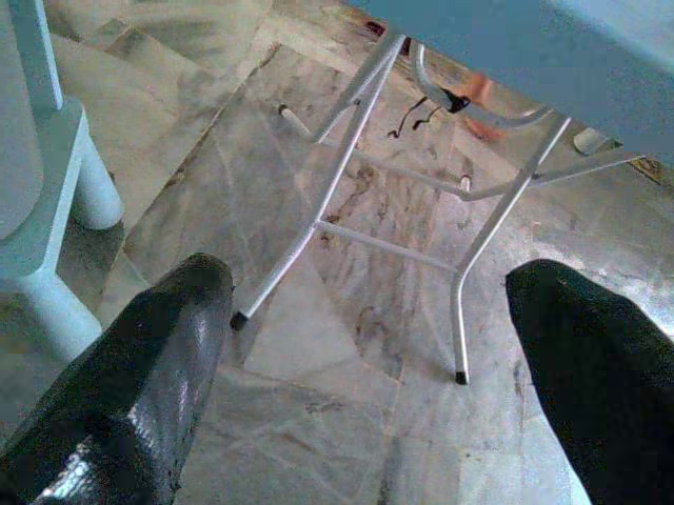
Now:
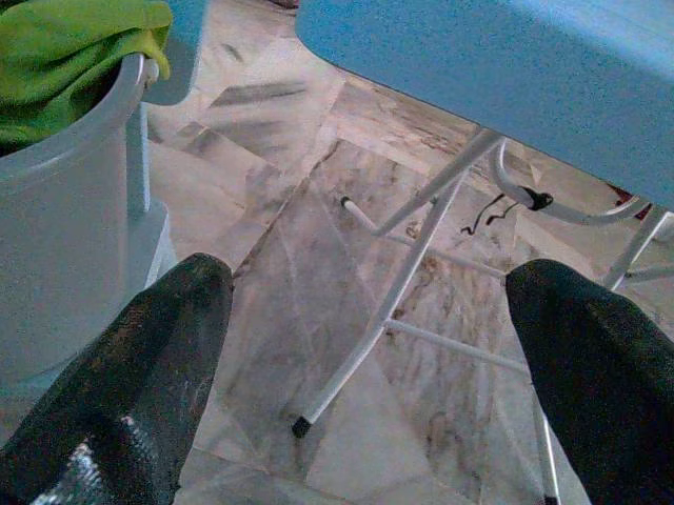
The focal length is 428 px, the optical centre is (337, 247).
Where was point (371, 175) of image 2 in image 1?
[311, 83]
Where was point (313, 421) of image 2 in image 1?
[249, 315]
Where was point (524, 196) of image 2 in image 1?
[444, 98]
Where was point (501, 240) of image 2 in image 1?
[438, 151]
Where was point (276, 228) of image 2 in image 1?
[211, 136]
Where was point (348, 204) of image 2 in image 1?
[285, 112]
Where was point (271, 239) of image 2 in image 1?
[206, 147]
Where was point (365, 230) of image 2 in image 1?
[303, 139]
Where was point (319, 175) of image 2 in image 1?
[256, 82]
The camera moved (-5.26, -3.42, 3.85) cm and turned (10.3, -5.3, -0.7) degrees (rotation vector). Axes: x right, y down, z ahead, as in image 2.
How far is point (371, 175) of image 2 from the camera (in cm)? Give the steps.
Match in image 1: (311, 83)
Lens distortion: small
Corrected for the turn = (311, 83) rotated by (-10.3, 5.3, 0.7) degrees = (352, 167)
Parallax in x = 352 - 371 = -19 px
Pixels from centre = 352 - 337 = 15 px
Depth = (focal length · move right - pixels from centre · move ahead) / parallax = (428 · (-5.26) - 15 · 3.85) / (-19) = (-2251.28 - 57.75) / (-19) = -2309.03 / (-19) = 121.5 cm
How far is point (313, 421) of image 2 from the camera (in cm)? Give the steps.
Match in image 1: (249, 315)
Lens distortion: small
Corrected for the turn = (249, 315) rotated by (-10.3, 5.3, 0.7) degrees = (285, 395)
Parallax in x = 285 - 313 = -28 px
Pixels from centre = 285 - 337 = -52 px
Depth = (focal length · move right - pixels from centre · move ahead) / parallax = (428 · (-5.26) - (-52) · 3.85) / (-28) = (-2251.28 - (-200.2)) / (-28) = -2051.08 / (-28) = 73.3 cm
